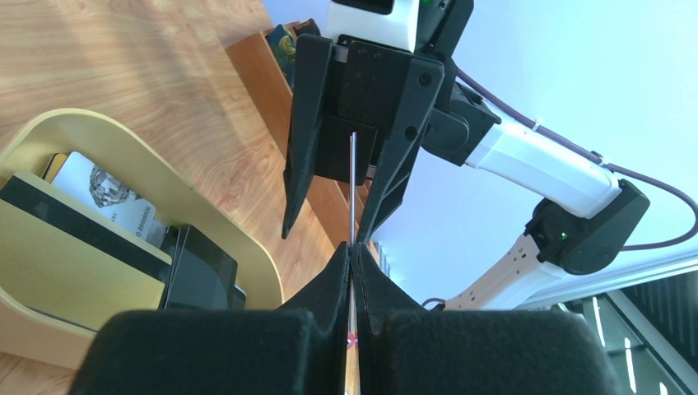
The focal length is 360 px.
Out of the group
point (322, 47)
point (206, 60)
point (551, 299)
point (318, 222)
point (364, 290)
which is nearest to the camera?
point (364, 290)

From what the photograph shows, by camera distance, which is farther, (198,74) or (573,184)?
(573,184)

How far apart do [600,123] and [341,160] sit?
0.709 m

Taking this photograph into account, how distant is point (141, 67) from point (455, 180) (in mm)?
672

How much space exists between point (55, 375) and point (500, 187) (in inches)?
32.08

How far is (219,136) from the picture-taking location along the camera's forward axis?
0.347m

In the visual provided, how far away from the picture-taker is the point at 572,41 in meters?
0.664

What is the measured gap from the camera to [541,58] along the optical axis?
0.682 metres

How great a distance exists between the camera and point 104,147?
184 millimetres

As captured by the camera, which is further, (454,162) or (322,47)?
(454,162)

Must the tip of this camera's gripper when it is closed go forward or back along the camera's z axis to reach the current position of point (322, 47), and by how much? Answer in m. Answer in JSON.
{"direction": "forward", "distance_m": 0.062}

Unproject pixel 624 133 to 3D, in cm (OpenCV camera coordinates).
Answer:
(55.9, -14.0, 73.0)

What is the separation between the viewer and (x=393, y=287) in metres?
0.093

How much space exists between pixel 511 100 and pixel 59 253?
759mm

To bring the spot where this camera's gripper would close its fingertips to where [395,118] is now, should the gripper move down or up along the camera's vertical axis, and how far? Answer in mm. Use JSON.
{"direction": "up", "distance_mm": 69}

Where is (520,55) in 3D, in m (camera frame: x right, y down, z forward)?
(0.320, -0.282, 0.683)

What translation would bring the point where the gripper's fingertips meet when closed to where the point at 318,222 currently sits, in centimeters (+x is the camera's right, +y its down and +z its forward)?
(-5.5, 1.3, 38.2)

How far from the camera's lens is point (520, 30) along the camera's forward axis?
0.664 metres

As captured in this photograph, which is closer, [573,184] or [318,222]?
[573,184]

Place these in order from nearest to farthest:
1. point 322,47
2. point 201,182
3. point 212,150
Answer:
point 322,47 < point 201,182 < point 212,150

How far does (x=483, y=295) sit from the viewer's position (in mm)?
537

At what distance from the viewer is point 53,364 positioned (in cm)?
14.7

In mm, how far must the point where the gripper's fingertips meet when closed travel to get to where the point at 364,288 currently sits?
57

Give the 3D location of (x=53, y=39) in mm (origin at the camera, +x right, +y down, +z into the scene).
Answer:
(-179, -96, 209)

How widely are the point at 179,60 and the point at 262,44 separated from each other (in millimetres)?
120

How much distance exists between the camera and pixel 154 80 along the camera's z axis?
282 mm

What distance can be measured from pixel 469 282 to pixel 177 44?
85.2 centimetres
